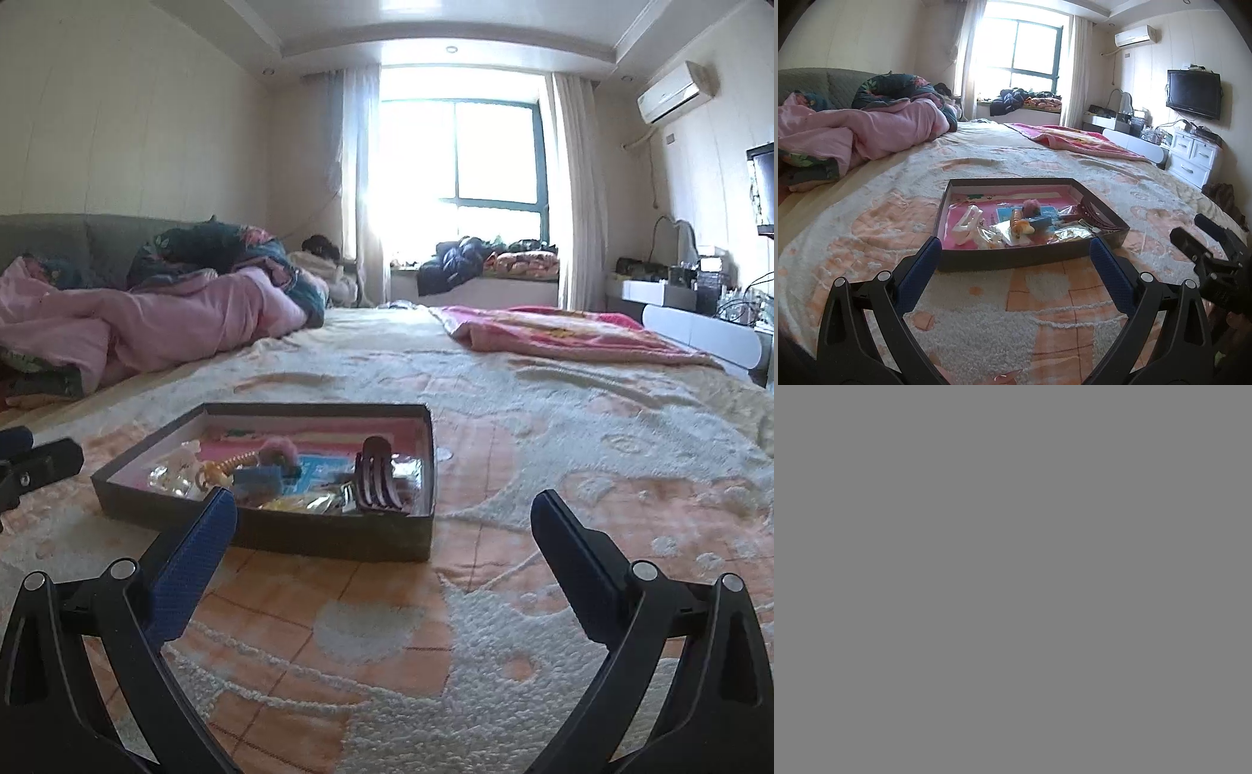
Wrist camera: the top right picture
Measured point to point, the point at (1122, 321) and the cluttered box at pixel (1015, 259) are 15.7cm apart.
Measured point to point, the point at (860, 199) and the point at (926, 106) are 62.3cm apart.
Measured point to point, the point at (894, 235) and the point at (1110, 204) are 47.3cm apart.
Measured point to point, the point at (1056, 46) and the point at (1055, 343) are 411.2cm apart.
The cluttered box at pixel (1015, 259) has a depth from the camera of 21.6cm.
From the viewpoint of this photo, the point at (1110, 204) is 41.8cm away.
